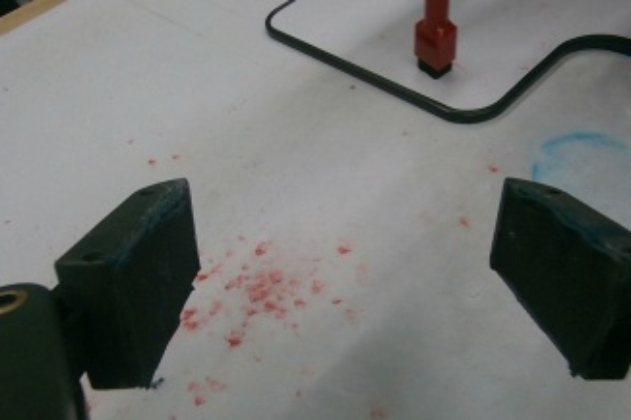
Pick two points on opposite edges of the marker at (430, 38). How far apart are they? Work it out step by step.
Actual size ≈ 1.8 cm
Edge pixels: (415, 38), (455, 38)
Size in pixels = 455 - 415 = 40 px
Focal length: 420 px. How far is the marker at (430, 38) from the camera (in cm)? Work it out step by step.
Distance = focal length × actual size / size in pixels = 420 × 1.8 / 40 = 18.9 cm
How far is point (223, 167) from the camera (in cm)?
19.2
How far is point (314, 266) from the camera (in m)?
0.15
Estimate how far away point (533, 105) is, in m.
0.18
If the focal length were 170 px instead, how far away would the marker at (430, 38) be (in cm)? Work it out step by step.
Distance = focal length × actual size / size in pixels = 170 × 1.8 / 40 = 7.7 cm
